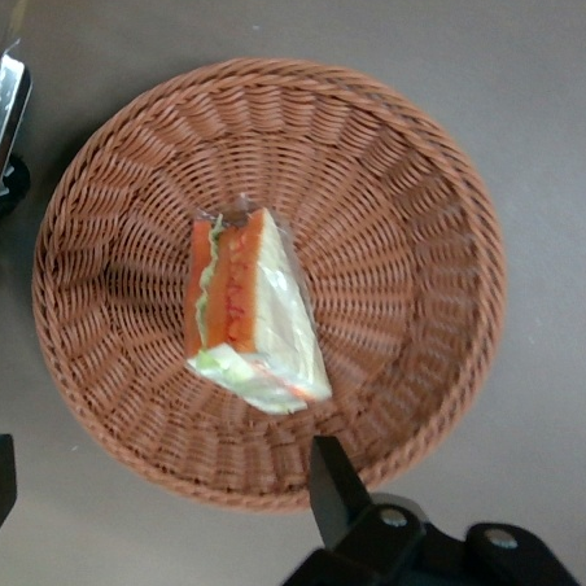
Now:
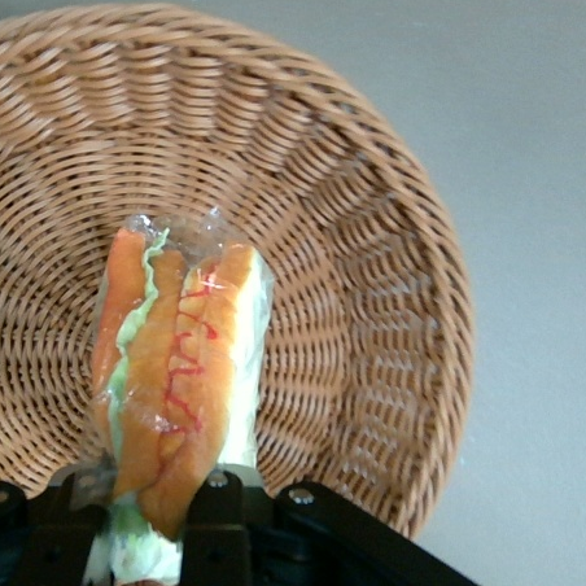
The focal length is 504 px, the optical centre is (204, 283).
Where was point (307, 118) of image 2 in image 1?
[347, 108]
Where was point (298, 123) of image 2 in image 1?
[342, 112]
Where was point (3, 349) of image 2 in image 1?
[170, 299]
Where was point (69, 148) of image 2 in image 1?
[188, 159]
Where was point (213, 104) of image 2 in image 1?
[280, 110]
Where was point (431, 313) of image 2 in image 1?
[465, 230]
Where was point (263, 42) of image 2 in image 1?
[308, 65]
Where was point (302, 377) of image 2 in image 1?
[379, 290]
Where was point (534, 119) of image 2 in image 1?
[563, 45]
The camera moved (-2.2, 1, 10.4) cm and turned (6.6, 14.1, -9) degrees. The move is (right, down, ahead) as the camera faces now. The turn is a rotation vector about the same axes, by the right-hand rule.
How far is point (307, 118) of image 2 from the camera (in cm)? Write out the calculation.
Match in image 1: (347, 108)
Lens distortion: small
Corrected for the turn = (347, 108) rotated by (-6.6, -14.1, 9) degrees = (237, 190)
Shift in y = 190 - 118 = 72 px
Pixels from centre = 190 - 283 = -93 px
Depth = (focal length * move down - pixels from centre * move ahead) / shift = (504 * 1 - (-93) * 10.4) / 72 = (504 - (-967.2)) / 72 = 1471.2 / 72 = 20.4 cm
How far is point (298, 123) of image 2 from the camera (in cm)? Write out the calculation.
Match in image 1: (342, 112)
Lens distortion: small
Corrected for the turn = (342, 112) rotated by (-6.6, -14.1, 9) degrees = (232, 192)
Shift in y = 192 - 123 = 69 px
Pixels from centre = 192 - 283 = -91 px
Depth = (focal length * move down - pixels from centre * move ahead) / shift = (504 * 1 - (-91) * 10.4) / 69 = (504 - (-946.4)) / 69 = 1450.4 / 69 = 21.0 cm
